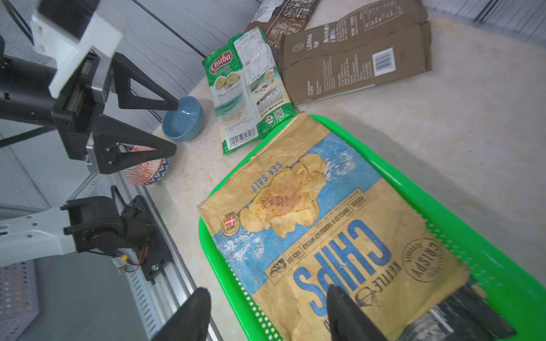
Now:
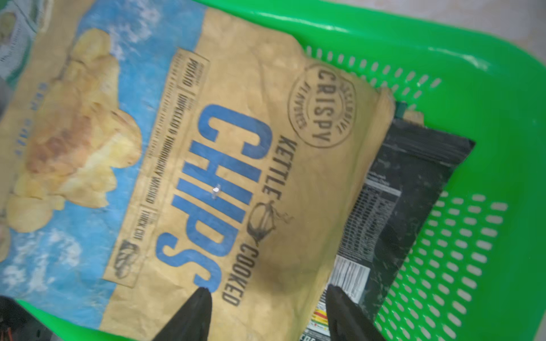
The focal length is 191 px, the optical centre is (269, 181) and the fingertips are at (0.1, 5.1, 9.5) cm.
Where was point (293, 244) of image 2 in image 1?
[377, 317]
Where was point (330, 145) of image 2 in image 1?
[420, 280]
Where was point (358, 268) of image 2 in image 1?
out of view
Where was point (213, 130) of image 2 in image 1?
[355, 233]
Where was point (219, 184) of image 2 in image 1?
[347, 262]
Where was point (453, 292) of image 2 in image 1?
out of view
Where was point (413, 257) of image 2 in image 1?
out of view
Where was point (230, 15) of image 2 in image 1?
[392, 188]
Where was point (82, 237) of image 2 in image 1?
[267, 246]
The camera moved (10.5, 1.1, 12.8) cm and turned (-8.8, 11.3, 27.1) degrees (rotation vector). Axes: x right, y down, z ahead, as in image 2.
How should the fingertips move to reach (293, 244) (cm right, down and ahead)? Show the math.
Same point in image 1: (377, 317)
Lens distortion: small
With the camera's turn undone = (377, 317) rotated by (8.8, -11.3, -27.1) degrees = (362, 223)
Shift in x = 362 - 293 = 69 px
Pixels from centre = 362 - 269 = 93 px
Depth = (focal length * move right - pixels from centre * move ahead) / shift = (191 * 10.5 - 93 * 12.8) / 69 = (2005.5 - 1190.4) / 69 = 815.1 / 69 = 11.8 cm
Right of the camera: about 1.5 cm
Down from the camera: about 3.6 cm
From the fingertips = (right, down, depth) - fingertips = (1.5, 3.6, 11.8) - (0.1, 5.1, 9.5) = (1.4, -1.5, 2.3) cm
Between the fingers? no
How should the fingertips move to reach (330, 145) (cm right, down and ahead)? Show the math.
Same point in image 1: (420, 280)
Lens distortion: small
With the camera's turn undone = (420, 280) rotated by (8.8, -11.3, -27.1) degrees = (380, 179)
Shift in x = 380 - 330 = 50 px
Pixels from centre = 380 - 269 = 111 px
Depth = (focal length * move right - pixels from centre * move ahead) / shift = (191 * 10.5 - 111 * 12.8) / 50 = (2005.5 - 1420.8) / 50 = 584.7 / 50 = 11.7 cm
Right of the camera = (x - centre x) * depth / focal length = (330 - 269) * 11.7 / 191 = 3.7 cm
Down from the camera = (y - centre y) * depth / focal length = (145 - 181) * 11.7 / 191 = -2.2 cm
From the fingertips = (right, down, depth) - fingertips = (3.7, -2.2, 11.7) - (0.1, 5.1, 9.5) = (3.6, -7.3, 2.2) cm
Between the fingers? no
